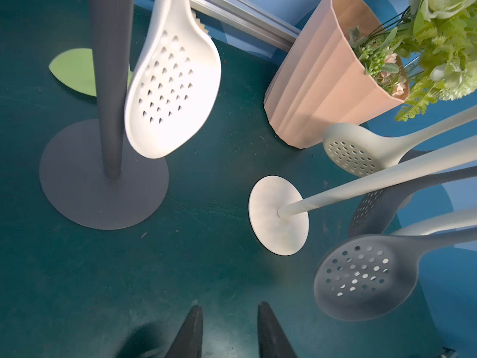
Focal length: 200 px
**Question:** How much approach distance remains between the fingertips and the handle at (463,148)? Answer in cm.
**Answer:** 10

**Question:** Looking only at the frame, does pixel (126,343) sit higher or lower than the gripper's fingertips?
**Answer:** lower

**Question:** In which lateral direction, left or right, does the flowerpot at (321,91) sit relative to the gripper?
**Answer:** right

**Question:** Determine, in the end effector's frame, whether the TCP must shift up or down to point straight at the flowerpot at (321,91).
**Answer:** up

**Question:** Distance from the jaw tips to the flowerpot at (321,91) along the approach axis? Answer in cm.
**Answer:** 27

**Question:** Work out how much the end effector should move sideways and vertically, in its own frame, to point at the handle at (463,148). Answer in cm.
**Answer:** 20 to the right / 4 up

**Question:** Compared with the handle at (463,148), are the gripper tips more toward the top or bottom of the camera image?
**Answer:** bottom

